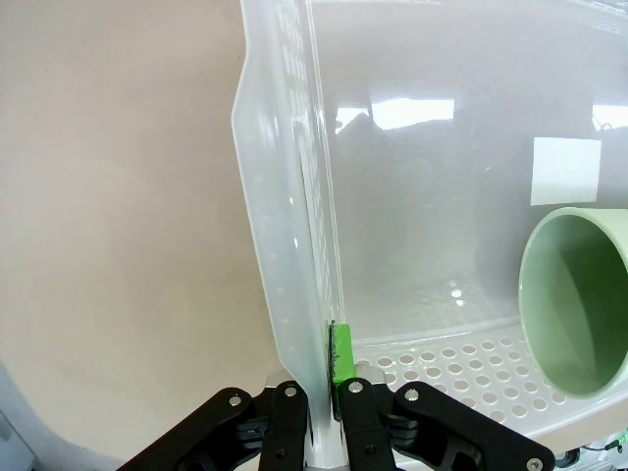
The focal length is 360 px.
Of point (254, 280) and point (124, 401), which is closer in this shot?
point (254, 280)

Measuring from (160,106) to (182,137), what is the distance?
2.2 centimetres

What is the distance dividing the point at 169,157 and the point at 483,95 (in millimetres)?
168

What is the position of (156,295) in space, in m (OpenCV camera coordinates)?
(-0.103, 0.036, 0.216)

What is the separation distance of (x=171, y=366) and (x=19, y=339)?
0.197 m

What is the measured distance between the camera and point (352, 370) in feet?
0.371

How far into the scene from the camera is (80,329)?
241mm

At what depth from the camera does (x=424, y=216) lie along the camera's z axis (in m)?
0.175

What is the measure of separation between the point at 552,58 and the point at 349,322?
0.192 metres

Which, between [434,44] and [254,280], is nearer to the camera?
[434,44]

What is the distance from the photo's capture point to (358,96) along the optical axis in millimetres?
159

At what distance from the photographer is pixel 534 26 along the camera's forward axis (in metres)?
0.137

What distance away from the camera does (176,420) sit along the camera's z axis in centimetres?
27.0

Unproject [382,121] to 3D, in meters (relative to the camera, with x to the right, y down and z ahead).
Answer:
(0.033, -0.057, 0.162)

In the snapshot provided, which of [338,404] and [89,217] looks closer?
[338,404]

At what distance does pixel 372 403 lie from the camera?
0.306 ft

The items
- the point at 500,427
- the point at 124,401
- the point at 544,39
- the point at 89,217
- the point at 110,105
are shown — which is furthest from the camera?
the point at 124,401

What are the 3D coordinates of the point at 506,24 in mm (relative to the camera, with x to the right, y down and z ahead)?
(99, -110, 138)

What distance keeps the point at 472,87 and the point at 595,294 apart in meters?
0.153

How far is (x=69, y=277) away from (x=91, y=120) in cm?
12.1

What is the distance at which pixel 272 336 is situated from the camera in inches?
8.63

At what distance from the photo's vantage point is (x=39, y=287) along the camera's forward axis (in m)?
0.230

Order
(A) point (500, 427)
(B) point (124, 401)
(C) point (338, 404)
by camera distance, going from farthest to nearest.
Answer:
(B) point (124, 401)
(C) point (338, 404)
(A) point (500, 427)
